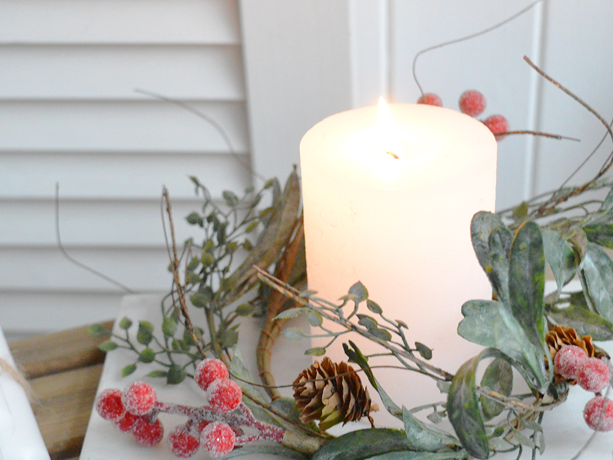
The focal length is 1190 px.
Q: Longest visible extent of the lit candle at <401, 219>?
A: 10.9 centimetres
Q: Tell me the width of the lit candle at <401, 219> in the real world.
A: 7.0 centimetres
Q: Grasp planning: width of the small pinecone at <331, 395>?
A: 3.1 centimetres
